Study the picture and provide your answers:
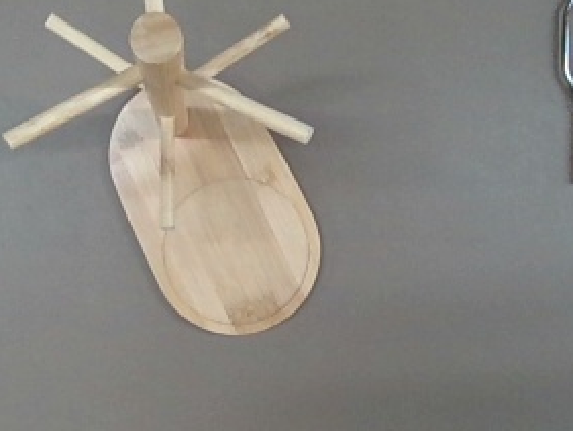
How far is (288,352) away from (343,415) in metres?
0.072

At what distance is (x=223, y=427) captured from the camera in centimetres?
65.0

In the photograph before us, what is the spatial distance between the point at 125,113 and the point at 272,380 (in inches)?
9.86

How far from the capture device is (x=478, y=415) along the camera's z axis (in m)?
0.678

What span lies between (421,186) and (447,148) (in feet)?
0.129

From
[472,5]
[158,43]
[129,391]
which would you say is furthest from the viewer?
[472,5]

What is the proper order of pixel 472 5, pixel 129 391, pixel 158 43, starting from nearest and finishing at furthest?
pixel 158 43, pixel 129 391, pixel 472 5

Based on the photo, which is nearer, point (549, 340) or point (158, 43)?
point (158, 43)

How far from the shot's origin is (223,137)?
25.32 inches

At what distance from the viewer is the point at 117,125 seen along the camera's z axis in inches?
24.96

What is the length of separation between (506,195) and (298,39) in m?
0.218

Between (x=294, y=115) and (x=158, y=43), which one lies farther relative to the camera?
(x=294, y=115)

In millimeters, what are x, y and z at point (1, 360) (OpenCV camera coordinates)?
(-234, 119, 628)

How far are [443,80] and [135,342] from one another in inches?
13.24

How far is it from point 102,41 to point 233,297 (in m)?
0.234

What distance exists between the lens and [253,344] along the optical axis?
655 mm

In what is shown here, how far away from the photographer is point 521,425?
0.682m

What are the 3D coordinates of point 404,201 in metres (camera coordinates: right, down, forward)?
(0.098, -0.011, 0.673)

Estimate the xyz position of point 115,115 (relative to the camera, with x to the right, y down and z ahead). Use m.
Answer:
(-0.140, -0.081, 0.642)

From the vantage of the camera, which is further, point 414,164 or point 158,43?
point 414,164

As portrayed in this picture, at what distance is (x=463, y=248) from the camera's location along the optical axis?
0.678m

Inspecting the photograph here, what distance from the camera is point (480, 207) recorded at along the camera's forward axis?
2.234 feet

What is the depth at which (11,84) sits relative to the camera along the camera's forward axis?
63.4 centimetres
